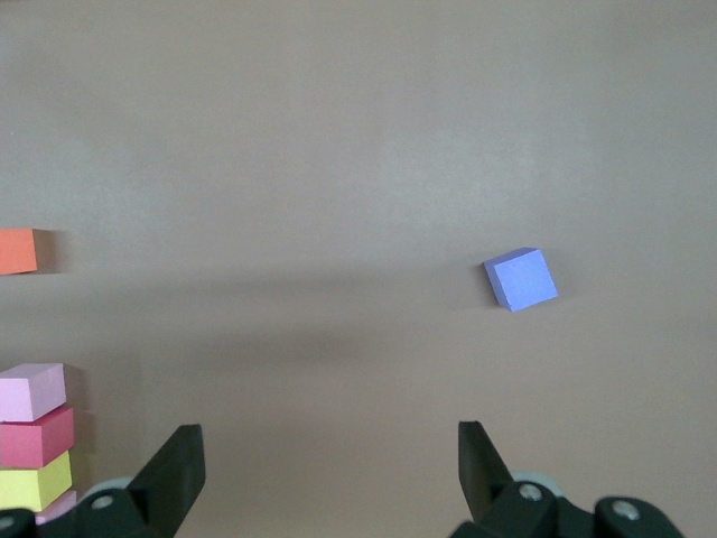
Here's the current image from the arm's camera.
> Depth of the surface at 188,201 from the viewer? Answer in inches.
23.3 in.
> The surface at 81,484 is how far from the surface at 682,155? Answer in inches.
37.7 in.
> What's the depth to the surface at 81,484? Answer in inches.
25.4 in.
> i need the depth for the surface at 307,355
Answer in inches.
23.8 in.
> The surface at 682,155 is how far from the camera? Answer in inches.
21.5 in.
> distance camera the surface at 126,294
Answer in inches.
24.0 in.
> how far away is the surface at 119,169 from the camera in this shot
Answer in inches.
23.3 in.
